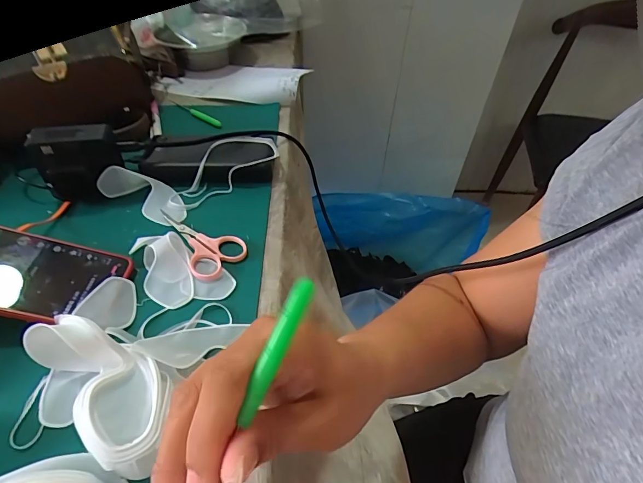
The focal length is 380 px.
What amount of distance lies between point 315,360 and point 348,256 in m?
1.080

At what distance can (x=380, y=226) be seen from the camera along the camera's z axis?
1.183m

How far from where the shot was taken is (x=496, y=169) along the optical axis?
1.606 metres

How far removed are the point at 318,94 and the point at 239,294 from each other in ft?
1.767

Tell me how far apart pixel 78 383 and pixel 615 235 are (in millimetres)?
378

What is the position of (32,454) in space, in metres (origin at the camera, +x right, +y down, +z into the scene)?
(-0.199, 0.146, 0.258)

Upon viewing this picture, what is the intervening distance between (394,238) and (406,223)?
0.310 ft

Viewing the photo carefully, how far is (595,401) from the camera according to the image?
0.651 ft

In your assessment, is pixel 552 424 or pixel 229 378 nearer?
pixel 229 378

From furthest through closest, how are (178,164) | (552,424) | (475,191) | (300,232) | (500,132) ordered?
(475,191), (500,132), (300,232), (178,164), (552,424)

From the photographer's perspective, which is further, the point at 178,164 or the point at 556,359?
the point at 178,164

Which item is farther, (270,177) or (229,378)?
(270,177)

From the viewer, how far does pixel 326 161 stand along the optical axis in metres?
1.111

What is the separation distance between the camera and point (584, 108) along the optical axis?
1418 millimetres

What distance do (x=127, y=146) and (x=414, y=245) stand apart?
36.92 inches

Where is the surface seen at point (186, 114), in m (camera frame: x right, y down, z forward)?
(-0.203, -0.189, 0.563)

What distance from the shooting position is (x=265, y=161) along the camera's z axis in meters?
0.444

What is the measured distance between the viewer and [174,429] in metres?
0.153

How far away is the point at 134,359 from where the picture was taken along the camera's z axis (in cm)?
28.1

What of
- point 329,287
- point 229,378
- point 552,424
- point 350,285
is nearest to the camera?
point 229,378

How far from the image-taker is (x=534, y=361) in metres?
0.237

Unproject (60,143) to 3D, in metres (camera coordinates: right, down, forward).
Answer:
(-0.265, -0.099, 0.382)

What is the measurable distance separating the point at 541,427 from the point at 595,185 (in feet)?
0.493
